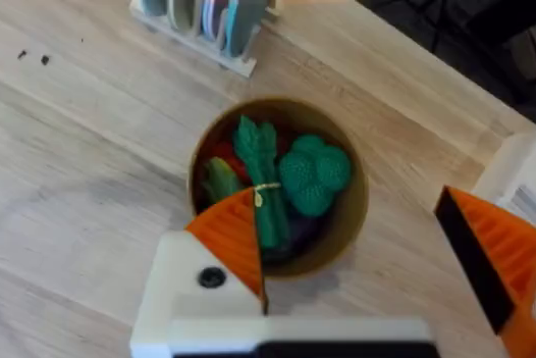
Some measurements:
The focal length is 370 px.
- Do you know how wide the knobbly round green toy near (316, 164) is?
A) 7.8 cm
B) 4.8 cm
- B
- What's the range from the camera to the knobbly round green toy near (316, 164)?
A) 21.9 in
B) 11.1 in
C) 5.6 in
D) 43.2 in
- B
